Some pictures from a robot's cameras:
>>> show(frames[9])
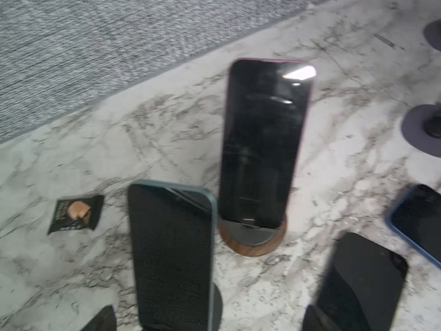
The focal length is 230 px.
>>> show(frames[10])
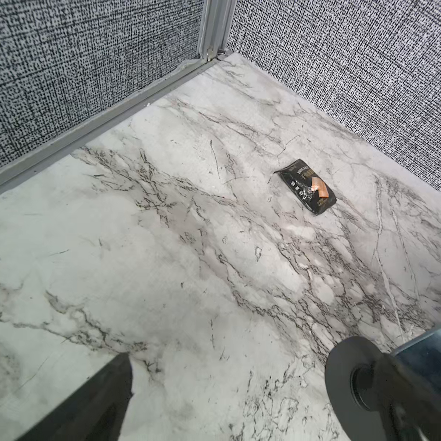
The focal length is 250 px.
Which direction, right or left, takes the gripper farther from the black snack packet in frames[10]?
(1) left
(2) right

(1) left

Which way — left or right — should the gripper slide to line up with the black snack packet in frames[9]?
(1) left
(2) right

(1) left

